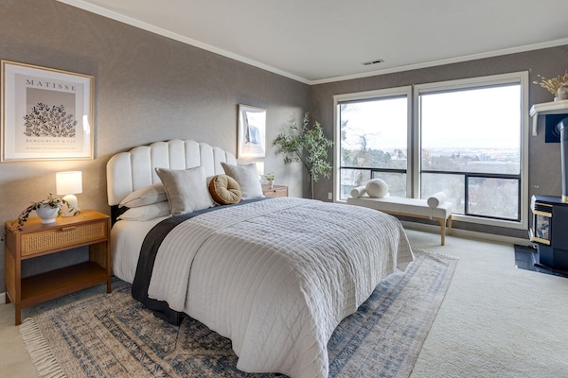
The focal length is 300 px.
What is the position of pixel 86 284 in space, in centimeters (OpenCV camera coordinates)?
(-170, 83, 260)

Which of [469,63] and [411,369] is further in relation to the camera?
[469,63]

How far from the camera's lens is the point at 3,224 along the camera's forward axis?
8.38 feet

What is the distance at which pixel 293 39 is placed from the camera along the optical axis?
12.4ft

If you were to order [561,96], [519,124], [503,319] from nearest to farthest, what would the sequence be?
[503,319], [561,96], [519,124]

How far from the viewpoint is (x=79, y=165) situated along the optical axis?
116 inches

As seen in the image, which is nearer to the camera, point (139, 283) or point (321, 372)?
point (321, 372)

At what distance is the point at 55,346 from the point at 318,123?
16.7 ft

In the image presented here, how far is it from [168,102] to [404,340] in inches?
135

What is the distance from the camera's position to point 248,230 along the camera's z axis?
219 centimetres

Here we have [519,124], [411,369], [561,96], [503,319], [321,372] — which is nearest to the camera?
[321,372]

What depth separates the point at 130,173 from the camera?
3146 millimetres

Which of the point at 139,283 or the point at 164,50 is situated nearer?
the point at 139,283

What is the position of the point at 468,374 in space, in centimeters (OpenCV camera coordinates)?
(108, 109, 176)

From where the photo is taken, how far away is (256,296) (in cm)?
164

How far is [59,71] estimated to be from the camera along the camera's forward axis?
9.02 feet

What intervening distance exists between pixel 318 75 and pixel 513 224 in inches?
155

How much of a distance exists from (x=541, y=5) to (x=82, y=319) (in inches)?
194

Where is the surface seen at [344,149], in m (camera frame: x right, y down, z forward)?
(1.19, -0.78, 5.96)

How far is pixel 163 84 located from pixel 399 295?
3.42m

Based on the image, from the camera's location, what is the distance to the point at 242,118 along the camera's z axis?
4.60 metres

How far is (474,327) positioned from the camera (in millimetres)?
2233

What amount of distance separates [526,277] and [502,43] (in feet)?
9.66
